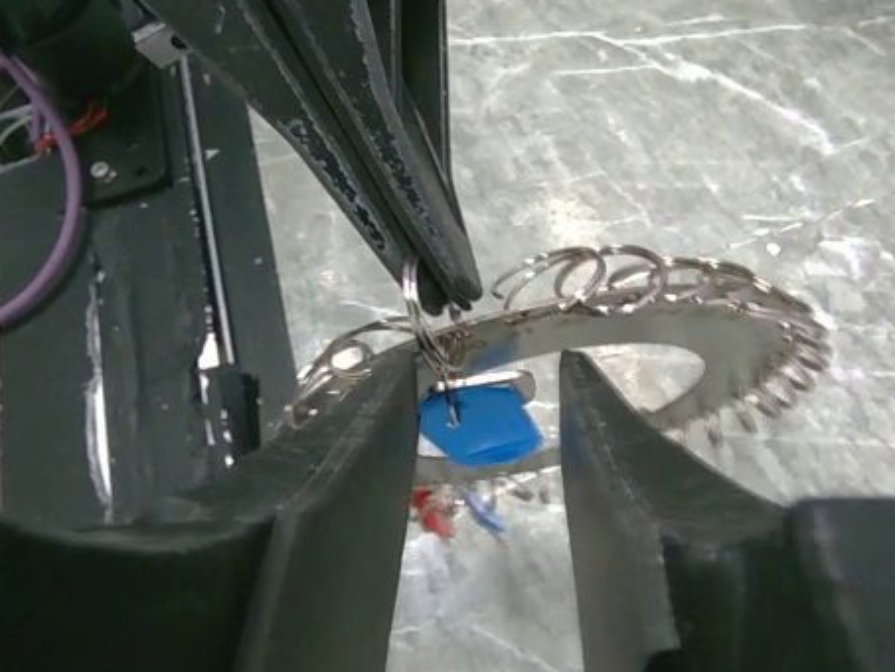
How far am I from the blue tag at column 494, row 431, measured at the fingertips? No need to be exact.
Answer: approx 2 centimeters
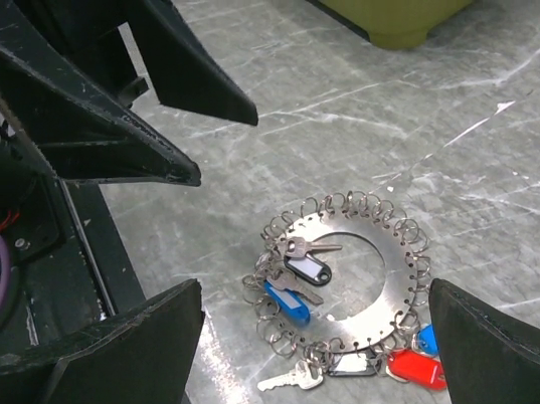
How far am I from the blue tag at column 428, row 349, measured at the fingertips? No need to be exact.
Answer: approx 20 centimeters
